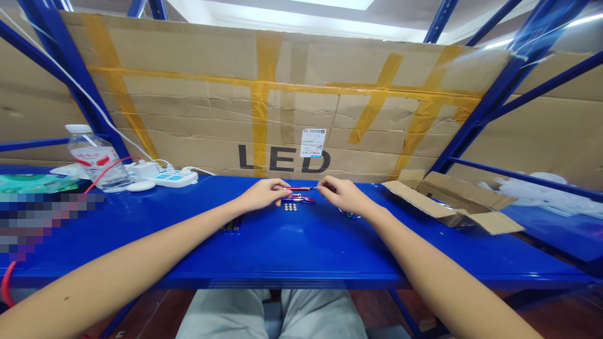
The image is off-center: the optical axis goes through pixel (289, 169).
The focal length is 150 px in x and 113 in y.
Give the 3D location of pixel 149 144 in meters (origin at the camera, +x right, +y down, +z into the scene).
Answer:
(-0.472, -0.113, 0.500)

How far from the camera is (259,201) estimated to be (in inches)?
11.81

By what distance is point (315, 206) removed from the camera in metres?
0.42

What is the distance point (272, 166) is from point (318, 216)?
28.8 cm

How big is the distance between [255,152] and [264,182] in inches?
9.48

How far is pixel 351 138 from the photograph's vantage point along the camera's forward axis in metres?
0.49

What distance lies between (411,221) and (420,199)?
3.37 inches

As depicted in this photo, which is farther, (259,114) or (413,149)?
(413,149)

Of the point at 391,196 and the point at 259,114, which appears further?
the point at 391,196

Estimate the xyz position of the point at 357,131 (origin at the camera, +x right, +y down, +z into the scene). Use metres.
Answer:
(0.220, -0.164, 0.477)

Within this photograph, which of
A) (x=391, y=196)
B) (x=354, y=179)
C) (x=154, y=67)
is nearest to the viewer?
(x=154, y=67)

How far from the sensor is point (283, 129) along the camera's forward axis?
18.79 inches

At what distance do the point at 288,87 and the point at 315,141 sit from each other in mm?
219

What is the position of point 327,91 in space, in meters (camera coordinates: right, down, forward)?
(0.108, -0.292, 0.419)

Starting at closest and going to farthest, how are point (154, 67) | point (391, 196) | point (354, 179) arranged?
1. point (154, 67)
2. point (391, 196)
3. point (354, 179)

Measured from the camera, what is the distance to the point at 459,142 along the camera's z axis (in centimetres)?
50.3

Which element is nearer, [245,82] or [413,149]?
[245,82]

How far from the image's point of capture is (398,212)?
428mm

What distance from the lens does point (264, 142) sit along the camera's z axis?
1.662 feet

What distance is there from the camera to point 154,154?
0.52m

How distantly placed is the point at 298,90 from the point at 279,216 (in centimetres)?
45.3

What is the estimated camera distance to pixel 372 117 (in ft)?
1.48

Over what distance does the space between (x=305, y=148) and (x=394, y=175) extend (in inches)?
15.44
